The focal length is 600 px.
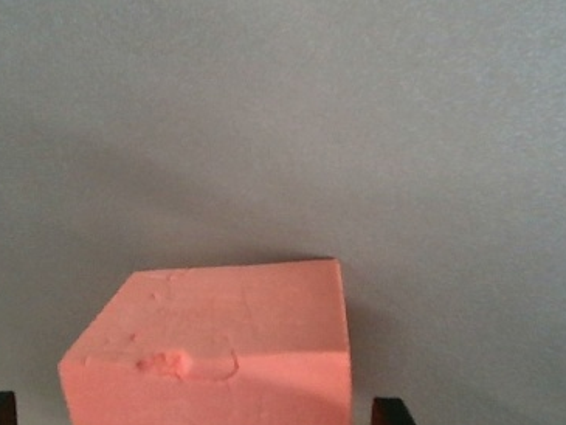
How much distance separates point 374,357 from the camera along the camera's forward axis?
0.584 ft

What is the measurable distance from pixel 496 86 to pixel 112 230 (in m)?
0.113

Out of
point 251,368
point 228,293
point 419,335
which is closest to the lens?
point 251,368

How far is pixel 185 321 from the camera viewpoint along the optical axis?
14.0 centimetres

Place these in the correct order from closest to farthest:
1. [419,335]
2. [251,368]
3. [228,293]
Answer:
[251,368], [228,293], [419,335]

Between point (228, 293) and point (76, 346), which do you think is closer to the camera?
point (76, 346)

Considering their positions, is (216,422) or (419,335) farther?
(419,335)

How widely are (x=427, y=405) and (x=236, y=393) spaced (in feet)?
0.264

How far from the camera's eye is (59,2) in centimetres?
16.0

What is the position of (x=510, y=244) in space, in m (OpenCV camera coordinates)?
(0.061, 0.009, 0.168)

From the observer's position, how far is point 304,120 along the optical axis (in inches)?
6.43

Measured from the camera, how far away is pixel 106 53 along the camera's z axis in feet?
0.533

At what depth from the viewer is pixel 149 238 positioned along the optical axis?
17.5 centimetres

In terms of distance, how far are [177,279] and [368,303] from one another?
55 mm

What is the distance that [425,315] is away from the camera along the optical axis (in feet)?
0.572

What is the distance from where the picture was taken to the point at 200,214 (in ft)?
0.564

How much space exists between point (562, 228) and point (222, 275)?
92 mm

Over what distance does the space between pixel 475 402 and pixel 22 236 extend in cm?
14.3

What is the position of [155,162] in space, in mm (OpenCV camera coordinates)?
(-36, -14, 169)

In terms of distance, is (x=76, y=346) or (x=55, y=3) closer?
(x=76, y=346)

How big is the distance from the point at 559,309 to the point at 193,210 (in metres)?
0.105

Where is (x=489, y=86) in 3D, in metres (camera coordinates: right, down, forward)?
(0.053, -0.032, 0.158)

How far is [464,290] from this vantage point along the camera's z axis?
172 millimetres
